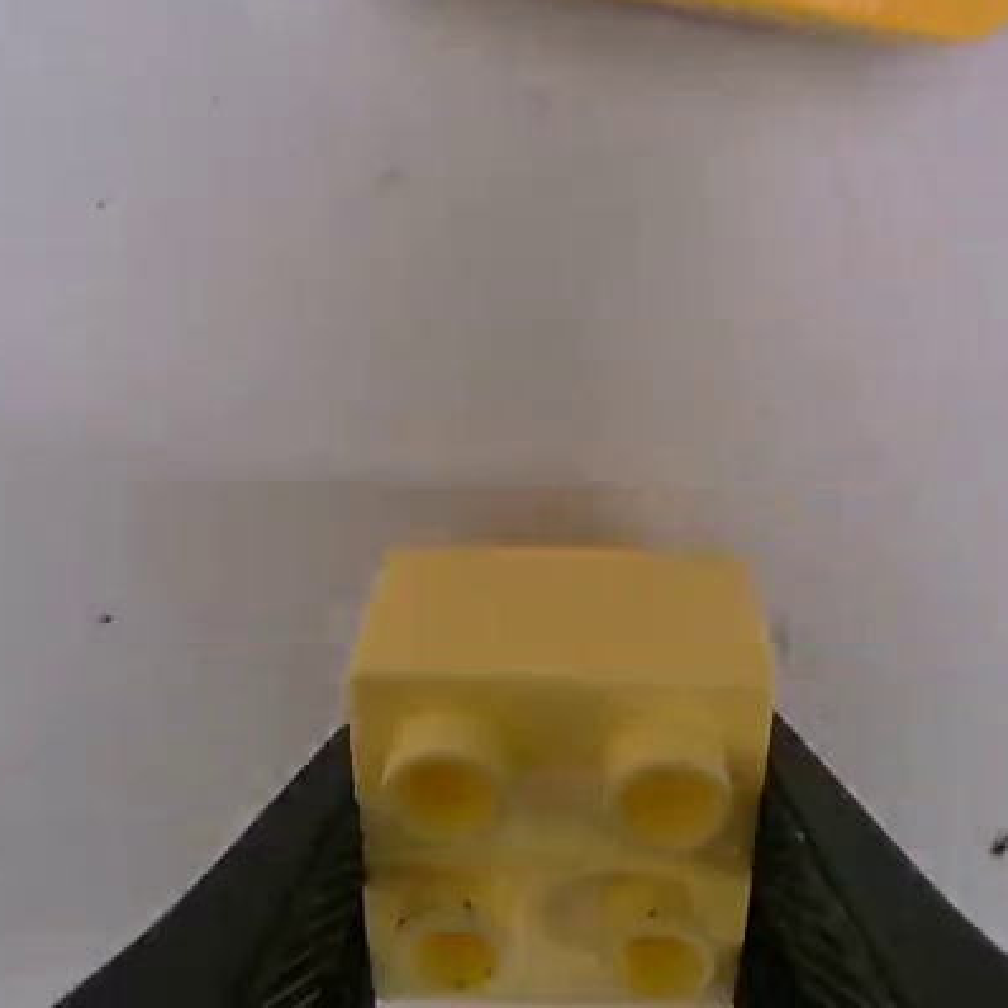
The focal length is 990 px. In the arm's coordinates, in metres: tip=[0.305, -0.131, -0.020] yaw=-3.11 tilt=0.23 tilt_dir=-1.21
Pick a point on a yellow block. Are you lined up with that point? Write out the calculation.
Yellow block: pixel (558, 654)
Where the gripper would land: (558, 768)
Offset right in the image ≈ 0.001 m
Offset up in the image ≈ 0.019 m
Image right, in the arm's axes = (cos(yaw), sin(yaw)) = (cos(-3.11), sin(-3.11)) = (-1.000, -0.032)
Image up, in the arm's axes = (-sin(yaw), cos(yaw)) = (0.032, -1.000)
Move = offset right × image right + offset up × image up = 0.001 × (-1.000, -0.032) + 0.019 × (0.032, -1.000) = (0.000, -0.019) m
Goal = tip + move = (0.305, -0.131) + (0.000, -0.019) = (0.305, -0.150) m
Length of the move = √(0.000² + (-0.019)²) = 0.019 m
Lined up (within 0.02 m)? 0.019 < 0.02, so yes
